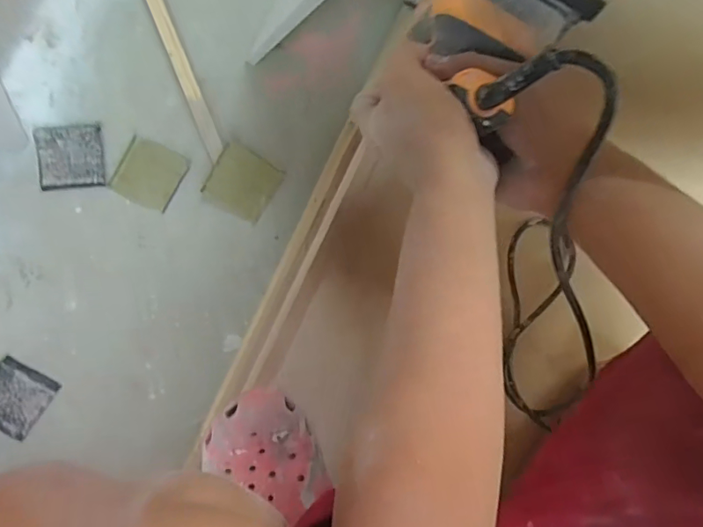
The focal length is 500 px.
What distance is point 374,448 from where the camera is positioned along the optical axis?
254mm

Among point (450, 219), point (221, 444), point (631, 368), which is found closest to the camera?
point (450, 219)

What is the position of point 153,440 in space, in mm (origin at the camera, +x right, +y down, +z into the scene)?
(-376, 336, 932)

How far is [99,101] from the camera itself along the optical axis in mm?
875

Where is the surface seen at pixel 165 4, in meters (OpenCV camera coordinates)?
(-0.333, -0.463, 0.876)

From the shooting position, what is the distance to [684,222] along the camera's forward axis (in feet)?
0.887

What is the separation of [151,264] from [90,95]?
0.322 m

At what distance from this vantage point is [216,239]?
0.949m

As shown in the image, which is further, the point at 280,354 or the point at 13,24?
the point at 13,24

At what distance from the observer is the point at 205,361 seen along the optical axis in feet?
3.174

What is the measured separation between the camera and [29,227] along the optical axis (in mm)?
870

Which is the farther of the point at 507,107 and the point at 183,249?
the point at 183,249

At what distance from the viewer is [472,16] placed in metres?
0.318

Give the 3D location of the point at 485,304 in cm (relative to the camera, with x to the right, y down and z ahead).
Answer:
(7.4, 2.3, 28.2)

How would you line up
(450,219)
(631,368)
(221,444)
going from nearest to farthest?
(450,219), (631,368), (221,444)

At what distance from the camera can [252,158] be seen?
929 millimetres

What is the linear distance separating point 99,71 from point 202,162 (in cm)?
23.8

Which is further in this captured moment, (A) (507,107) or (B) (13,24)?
(B) (13,24)

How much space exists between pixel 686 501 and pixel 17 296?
3.248 feet

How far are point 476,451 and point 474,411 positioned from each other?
0.021 m

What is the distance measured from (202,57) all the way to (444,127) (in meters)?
0.764

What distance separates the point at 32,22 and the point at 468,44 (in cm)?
88.4

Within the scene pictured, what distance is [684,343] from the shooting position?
0.890 ft
